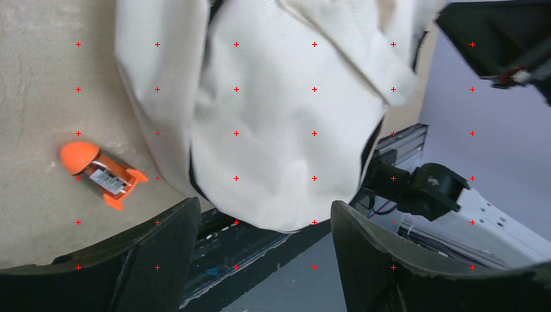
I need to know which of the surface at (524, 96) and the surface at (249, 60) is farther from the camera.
I'd go with the surface at (524, 96).
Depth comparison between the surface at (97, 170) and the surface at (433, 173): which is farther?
Looks like the surface at (433, 173).
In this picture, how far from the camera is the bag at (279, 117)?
Roughly 208 millimeters from the viewpoint.
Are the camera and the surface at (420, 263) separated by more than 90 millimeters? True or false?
false
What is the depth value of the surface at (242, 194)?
Estimated at 227 millimeters.
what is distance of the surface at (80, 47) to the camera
174 millimeters.
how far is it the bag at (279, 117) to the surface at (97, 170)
roughly 126 millimeters
